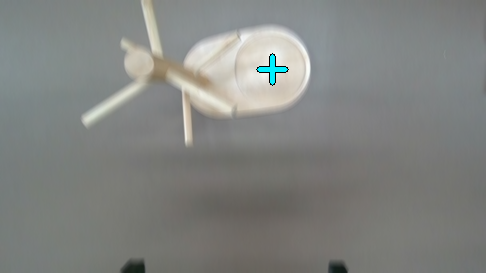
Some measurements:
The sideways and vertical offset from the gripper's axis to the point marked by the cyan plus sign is 1.3 in right and 6.7 in up.
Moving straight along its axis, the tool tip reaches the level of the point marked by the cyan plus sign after 14.6 in.
